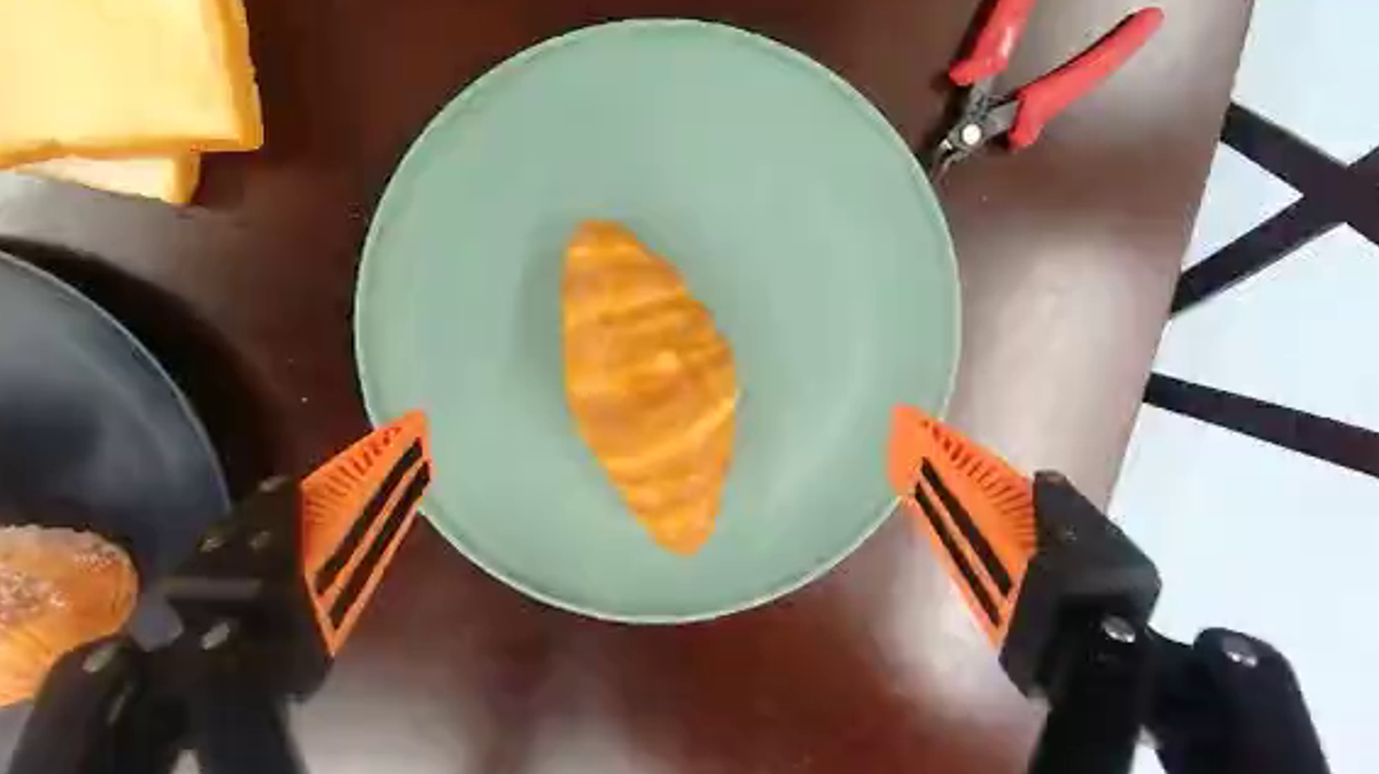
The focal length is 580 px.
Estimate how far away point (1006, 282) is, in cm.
27.7
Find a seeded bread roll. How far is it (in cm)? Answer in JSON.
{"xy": [59, 599], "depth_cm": 21.4}
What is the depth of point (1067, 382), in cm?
28.4
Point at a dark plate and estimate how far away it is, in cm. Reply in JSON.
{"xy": [59, 421], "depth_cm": 25.0}
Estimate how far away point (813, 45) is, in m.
0.260
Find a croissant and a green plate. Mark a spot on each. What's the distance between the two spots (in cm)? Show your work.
Croissant: pixel (645, 355), depth ≈ 22.1 cm
Green plate: pixel (694, 133), depth ≈ 25.1 cm
Difference in the image plane ≈ 9.6 cm
Depth difference = 25.1 − 22.1 = 3.0 cm
Total distance = √(difference in the image plane² + depth difference²) = √(9.6² + 3.0²) = 10.1 cm
